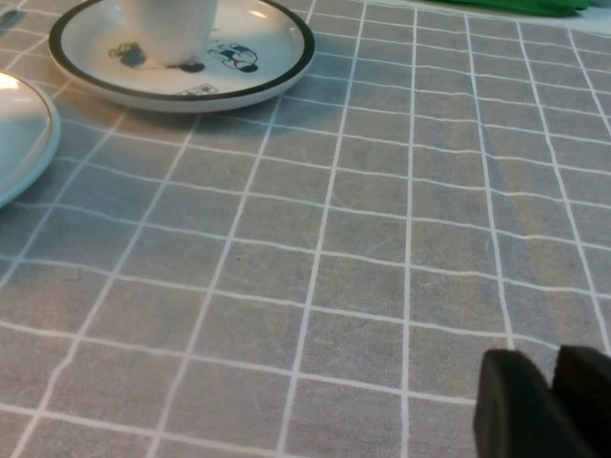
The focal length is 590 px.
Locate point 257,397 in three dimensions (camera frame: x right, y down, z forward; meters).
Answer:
(-0.020, 0.071, 0.249)

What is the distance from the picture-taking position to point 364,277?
12.03 inches

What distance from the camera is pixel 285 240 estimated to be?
322 millimetres

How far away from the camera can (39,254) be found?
11.88 inches

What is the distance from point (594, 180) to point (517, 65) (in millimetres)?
159

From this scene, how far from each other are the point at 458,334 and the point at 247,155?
6.89 inches

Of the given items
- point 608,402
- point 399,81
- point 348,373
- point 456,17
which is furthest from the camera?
point 456,17

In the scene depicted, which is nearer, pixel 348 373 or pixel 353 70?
pixel 348 373

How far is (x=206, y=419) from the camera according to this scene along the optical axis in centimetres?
24.1

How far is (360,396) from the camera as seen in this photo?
25.3cm

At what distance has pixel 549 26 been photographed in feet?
1.858

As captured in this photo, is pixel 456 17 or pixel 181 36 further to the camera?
pixel 456 17

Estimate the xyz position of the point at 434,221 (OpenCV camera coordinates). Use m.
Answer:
(0.075, -0.005, 0.342)

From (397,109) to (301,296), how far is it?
0.197m

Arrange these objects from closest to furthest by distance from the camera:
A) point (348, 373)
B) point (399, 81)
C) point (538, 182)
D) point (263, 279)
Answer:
point (348, 373) < point (263, 279) < point (538, 182) < point (399, 81)

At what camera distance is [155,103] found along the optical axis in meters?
0.382

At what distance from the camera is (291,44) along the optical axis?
0.461 m

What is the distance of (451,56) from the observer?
0.502 meters

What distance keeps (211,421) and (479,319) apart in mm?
137

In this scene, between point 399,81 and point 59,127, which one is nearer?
point 59,127

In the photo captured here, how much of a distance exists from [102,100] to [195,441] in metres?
0.262

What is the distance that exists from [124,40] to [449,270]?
0.311 m

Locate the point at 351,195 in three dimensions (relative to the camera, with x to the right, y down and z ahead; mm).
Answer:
(28, -20, 354)
